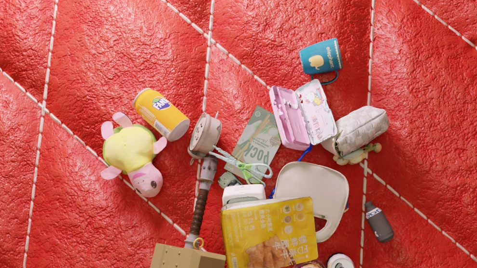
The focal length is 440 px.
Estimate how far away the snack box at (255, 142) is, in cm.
116.2
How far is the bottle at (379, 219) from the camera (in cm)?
114.1
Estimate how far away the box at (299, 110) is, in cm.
113.4
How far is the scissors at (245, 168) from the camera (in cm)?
113.2
